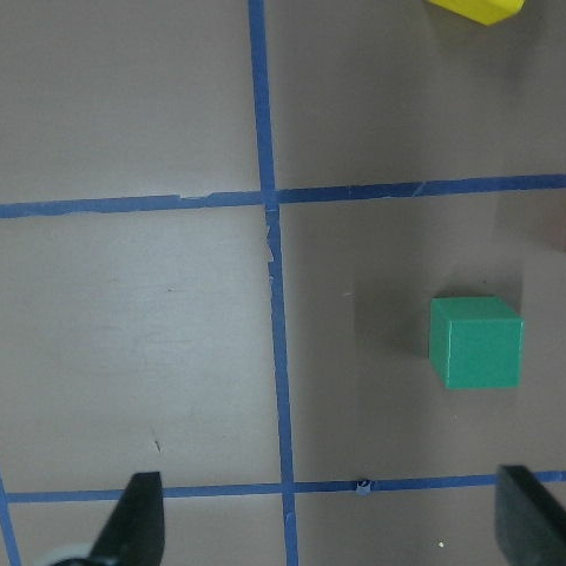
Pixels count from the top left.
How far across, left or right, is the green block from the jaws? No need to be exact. Close to 112 mm to the right.
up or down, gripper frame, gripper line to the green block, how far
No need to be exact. Around 6 mm up, I think.
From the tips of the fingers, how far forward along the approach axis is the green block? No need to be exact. About 198 mm, forward only.
